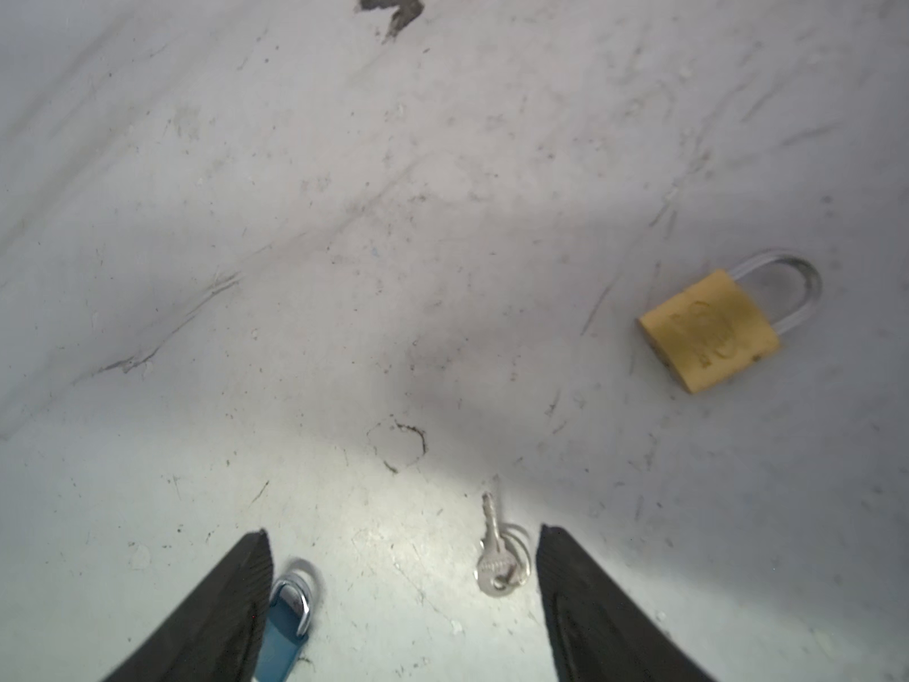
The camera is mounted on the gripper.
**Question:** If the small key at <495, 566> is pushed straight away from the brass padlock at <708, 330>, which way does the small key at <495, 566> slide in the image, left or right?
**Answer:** left

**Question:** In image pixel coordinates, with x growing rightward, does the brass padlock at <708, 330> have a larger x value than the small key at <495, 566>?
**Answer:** yes

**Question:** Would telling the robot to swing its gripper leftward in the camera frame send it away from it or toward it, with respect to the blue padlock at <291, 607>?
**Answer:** toward it

